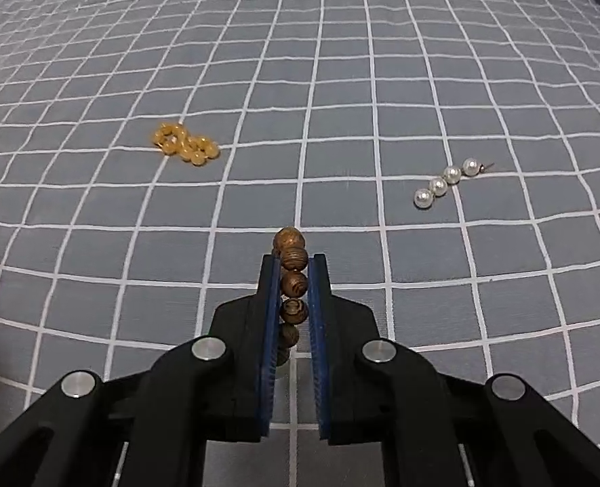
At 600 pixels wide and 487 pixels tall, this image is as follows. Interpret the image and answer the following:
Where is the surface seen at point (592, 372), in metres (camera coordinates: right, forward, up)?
(0.160, 0.183, -0.080)

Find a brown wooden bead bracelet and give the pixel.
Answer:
[293,267]

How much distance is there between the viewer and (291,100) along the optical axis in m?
0.31

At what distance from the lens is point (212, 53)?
0.36m

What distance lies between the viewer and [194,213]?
254 mm

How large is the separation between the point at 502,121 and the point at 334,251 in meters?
0.17

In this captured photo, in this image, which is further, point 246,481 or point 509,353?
point 509,353

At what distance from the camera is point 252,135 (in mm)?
290

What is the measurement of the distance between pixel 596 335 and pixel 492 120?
177mm

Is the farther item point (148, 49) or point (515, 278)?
point (148, 49)

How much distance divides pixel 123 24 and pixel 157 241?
32.7 centimetres

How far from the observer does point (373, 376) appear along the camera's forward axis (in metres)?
0.07

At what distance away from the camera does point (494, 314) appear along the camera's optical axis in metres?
0.21

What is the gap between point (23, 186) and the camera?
0.27m

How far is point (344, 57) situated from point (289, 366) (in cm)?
26.9

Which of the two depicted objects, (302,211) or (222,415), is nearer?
(222,415)

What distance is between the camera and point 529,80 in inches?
12.17

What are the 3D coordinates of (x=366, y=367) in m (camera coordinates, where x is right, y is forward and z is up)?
(0.012, 0.075, -0.023)
